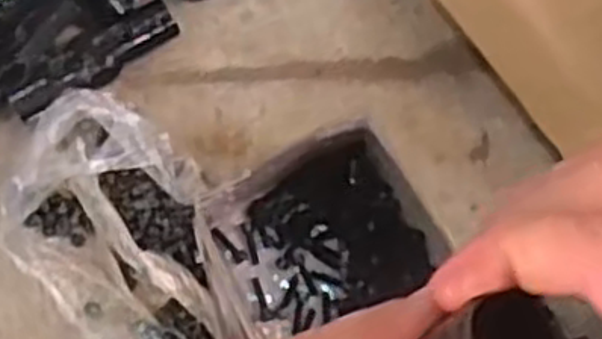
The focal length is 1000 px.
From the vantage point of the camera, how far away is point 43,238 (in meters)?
0.71

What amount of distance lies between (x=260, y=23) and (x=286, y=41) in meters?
0.03

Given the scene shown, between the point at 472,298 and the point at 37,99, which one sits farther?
the point at 37,99

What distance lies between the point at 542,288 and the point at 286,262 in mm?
463

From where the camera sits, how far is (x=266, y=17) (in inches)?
30.08

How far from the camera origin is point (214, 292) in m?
0.69

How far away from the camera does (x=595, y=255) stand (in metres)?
0.24

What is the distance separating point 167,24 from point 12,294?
221 mm

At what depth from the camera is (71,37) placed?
759 millimetres

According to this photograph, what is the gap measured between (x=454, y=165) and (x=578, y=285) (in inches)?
19.76

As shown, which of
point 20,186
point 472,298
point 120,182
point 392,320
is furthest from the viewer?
point 120,182

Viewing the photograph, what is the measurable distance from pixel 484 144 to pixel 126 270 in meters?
0.28

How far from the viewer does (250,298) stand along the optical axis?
70.4cm

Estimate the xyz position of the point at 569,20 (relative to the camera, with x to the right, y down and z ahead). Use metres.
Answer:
(0.184, -0.102, 0.671)

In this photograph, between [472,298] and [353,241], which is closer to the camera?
[472,298]

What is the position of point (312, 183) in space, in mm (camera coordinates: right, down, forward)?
(8, 10, 723)

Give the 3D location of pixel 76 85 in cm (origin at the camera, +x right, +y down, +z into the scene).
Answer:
(-16.6, -6.2, 73.8)

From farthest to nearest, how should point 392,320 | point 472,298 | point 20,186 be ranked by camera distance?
point 20,186
point 392,320
point 472,298

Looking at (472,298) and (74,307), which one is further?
(74,307)

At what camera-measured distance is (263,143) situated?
74.5 centimetres

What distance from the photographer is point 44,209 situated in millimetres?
710

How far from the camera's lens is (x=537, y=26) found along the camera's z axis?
0.69 metres

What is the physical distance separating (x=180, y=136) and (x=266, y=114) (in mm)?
68
